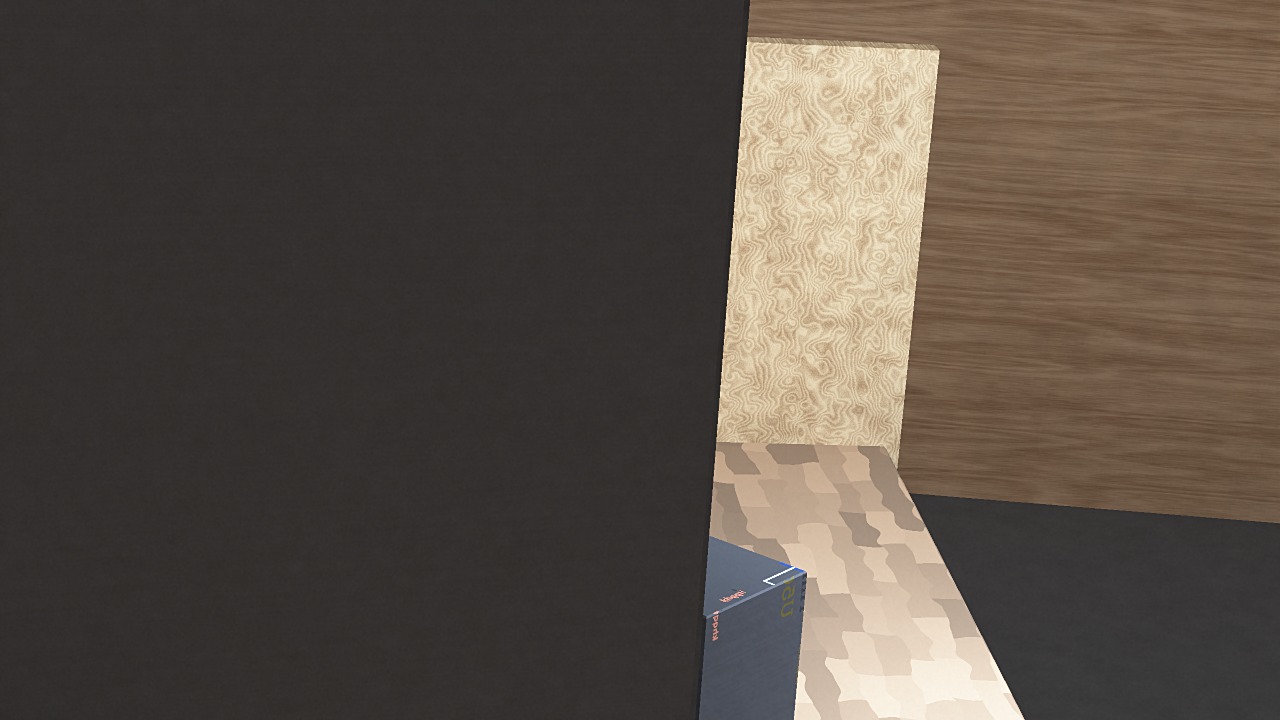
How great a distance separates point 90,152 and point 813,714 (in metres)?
0.77

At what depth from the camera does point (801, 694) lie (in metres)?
1.49

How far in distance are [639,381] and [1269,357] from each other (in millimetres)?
3321

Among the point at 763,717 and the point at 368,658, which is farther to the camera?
the point at 763,717

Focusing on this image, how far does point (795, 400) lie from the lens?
1884 millimetres

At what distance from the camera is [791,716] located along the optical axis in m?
1.14

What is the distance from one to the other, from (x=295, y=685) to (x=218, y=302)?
14.5 cm

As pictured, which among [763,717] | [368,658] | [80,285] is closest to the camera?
[80,285]

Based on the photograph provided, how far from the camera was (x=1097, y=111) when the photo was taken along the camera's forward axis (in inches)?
154.96

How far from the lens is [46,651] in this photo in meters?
0.85

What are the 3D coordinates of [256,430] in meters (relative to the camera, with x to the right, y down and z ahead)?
(-0.129, 0.024, 0.844)

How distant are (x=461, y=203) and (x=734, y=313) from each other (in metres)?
1.02

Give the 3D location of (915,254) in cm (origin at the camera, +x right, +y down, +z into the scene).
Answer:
(20.4, -7.8, 185.5)

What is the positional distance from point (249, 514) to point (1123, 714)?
2.72 m

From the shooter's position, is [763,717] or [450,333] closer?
[450,333]

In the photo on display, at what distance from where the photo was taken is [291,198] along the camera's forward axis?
82.2 centimetres

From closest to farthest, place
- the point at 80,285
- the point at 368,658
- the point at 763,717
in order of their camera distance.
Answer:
the point at 80,285, the point at 368,658, the point at 763,717

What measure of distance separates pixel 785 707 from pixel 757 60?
2.486 feet

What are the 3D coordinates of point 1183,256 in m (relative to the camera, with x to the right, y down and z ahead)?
(0.867, -0.165, 4.001)

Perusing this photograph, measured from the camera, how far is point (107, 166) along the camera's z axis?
800 millimetres

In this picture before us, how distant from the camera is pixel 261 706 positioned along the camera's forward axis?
0.88 m

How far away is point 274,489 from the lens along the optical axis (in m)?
0.85

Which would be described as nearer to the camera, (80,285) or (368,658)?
(80,285)
